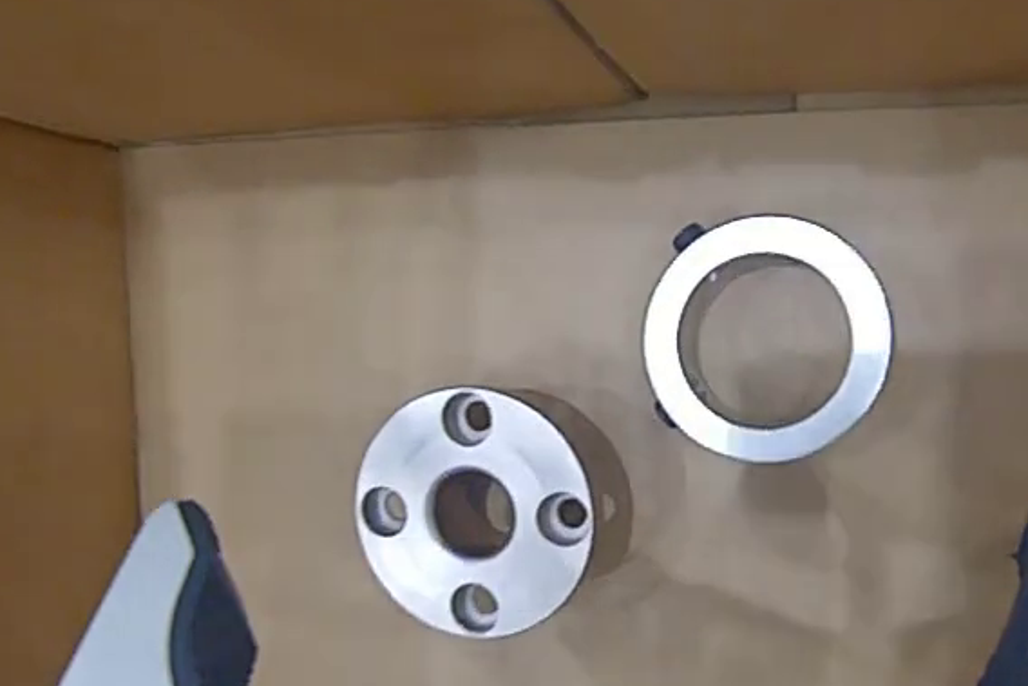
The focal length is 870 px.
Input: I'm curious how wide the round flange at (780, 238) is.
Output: For the round flange at (780, 238), the width is 5.0 cm.
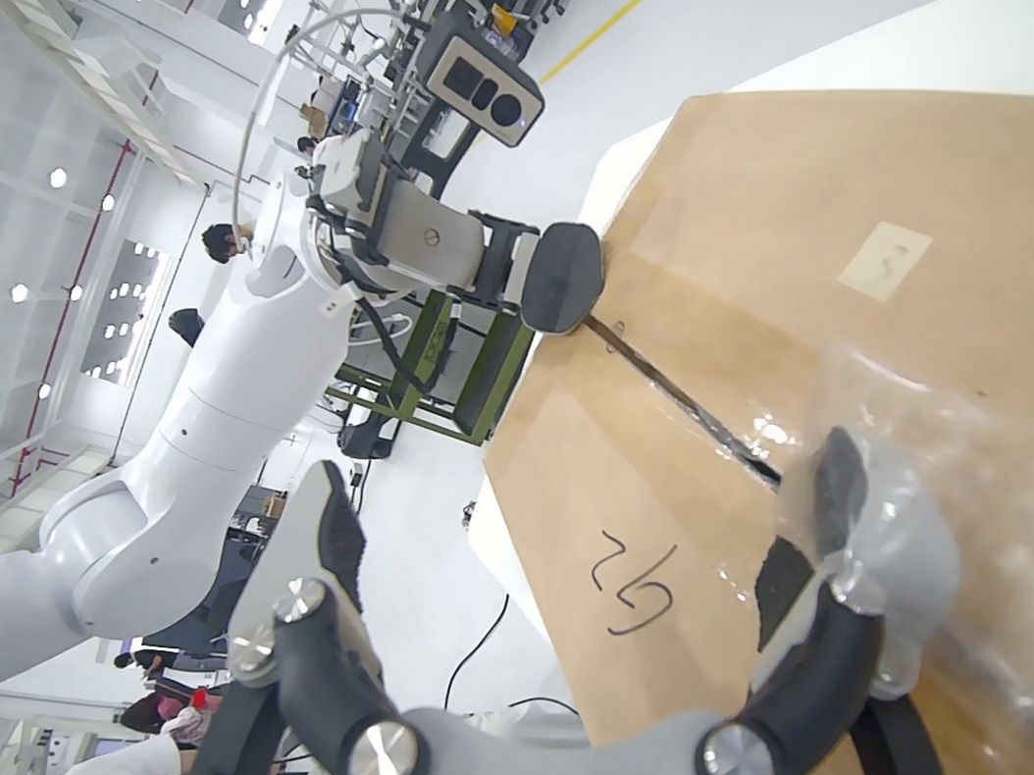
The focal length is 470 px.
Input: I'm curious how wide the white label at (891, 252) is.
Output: For the white label at (891, 252), the width is 2.1 cm.
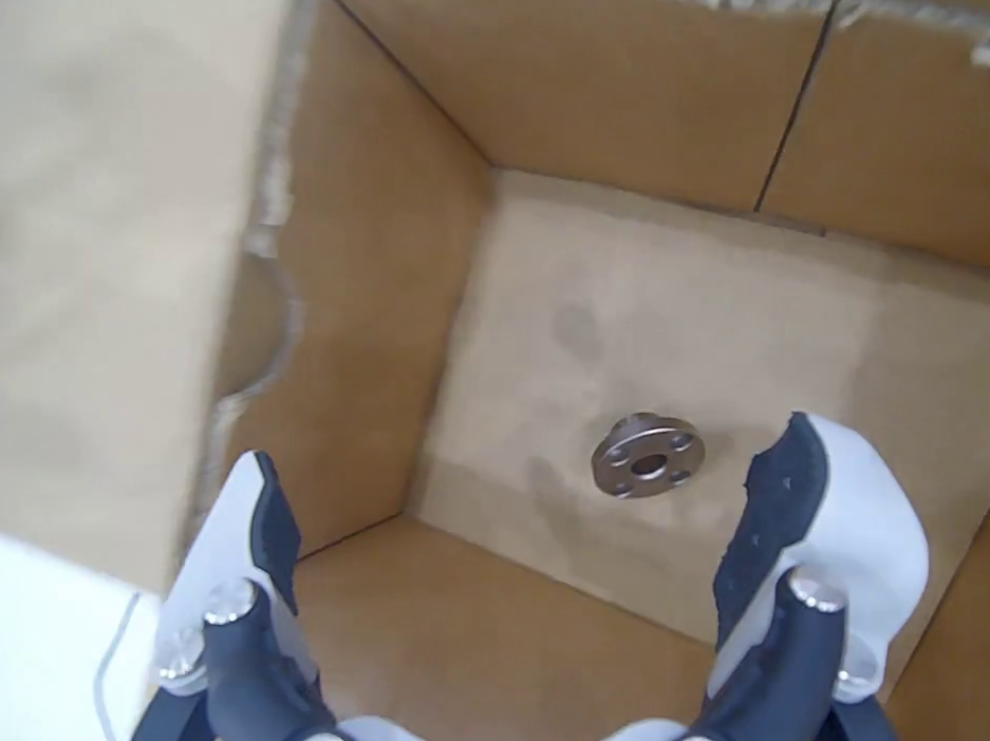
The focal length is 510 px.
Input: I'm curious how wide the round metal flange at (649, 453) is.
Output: For the round metal flange at (649, 453), the width is 5.4 cm.
